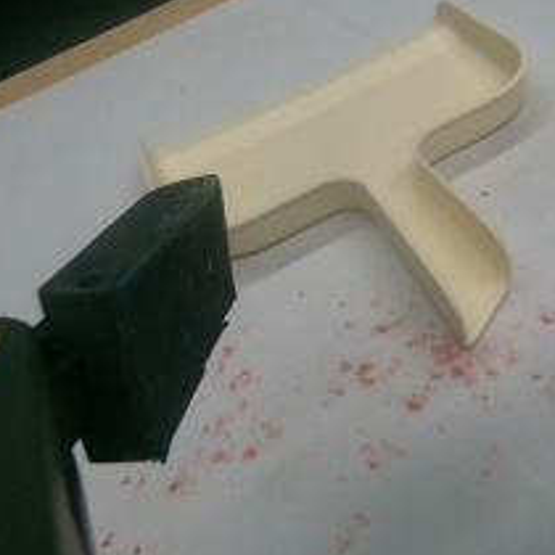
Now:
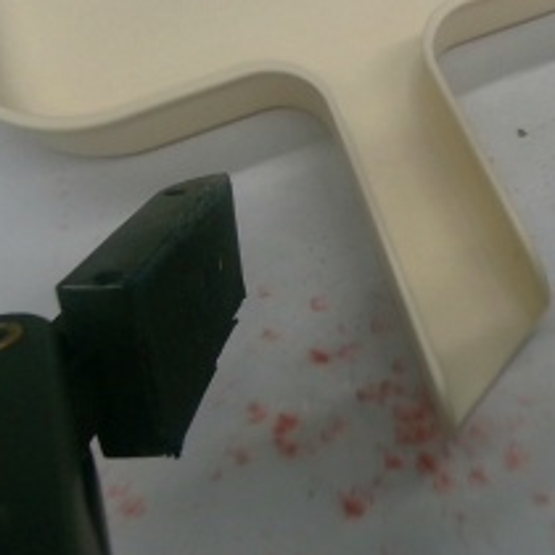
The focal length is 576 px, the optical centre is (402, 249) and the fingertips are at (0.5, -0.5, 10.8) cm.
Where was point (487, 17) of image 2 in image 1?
[453, 138]
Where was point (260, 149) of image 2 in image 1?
[332, 234]
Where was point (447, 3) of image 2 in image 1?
[426, 128]
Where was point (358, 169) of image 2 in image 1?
[390, 217]
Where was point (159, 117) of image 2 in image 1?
[271, 220]
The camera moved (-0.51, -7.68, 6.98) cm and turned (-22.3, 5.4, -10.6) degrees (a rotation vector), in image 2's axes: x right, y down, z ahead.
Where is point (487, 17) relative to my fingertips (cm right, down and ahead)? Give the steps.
In image 1: (453, 138)
Lens distortion: small
Without the rotation = (453, 138) rotated by (22.3, -5.4, 10.6) degrees = (448, -116)
Parallax in y = -116 - 17 = -133 px
Pixels from centre = -116 - 249 = -365 px
Depth = (focal length · move down - pixels from centre · move ahead) / parallax = (576 · (-7.68) - (-365) · 6.98) / (-133) = (-4423.68 - (-2547.7)) / (-133) = -1875.98 / (-133) = 14.1 cm
Right of the camera = (x - centre x) · depth / focal length = (487 - 402) · 14.1 / 576 = 2.1 cm
Down from the camera = (y - centre y) · depth / focal length = (17 - 249) · 14.1 / 576 = -5.7 cm
From the fingertips = (right, down, depth) - fingertips = (2.1, -5.7, 14.1) - (0.5, -0.5, 10.8) = (1.6, -5.2, 3.3) cm
Between the fingers? no
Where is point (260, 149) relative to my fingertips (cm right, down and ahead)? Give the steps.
In image 1: (332, 234)
Lens distortion: small
Without the rotation = (332, 234) rotated by (22.3, -5.4, 10.6) degrees = (293, -26)
Parallax in y = -26 - 149 = -175 px
Pixels from centre = -26 - 249 = -275 px
Depth = (focal length · move down - pixels from centre · move ahead) / parallax = (576 · (-7.68) - (-275) · 6.98) / (-175) = (-4423.68 - (-1919.5)) / (-175) = -2504.18 / (-175) = 14.3 cm
Right of the camera = (x - centre x) · depth / focal length = (260 - 402) · 14.3 / 576 = -3.5 cm
Down from the camera = (y - centre y) · depth / focal length = (149 - 249) · 14.3 / 576 = -2.5 cm
From the fingertips = (right, down, depth) - fingertips = (-3.5, -2.5, 14.3) - (0.5, -0.5, 10.8) = (-4.0, -2.0, 3.5) cm
Between the fingers? no
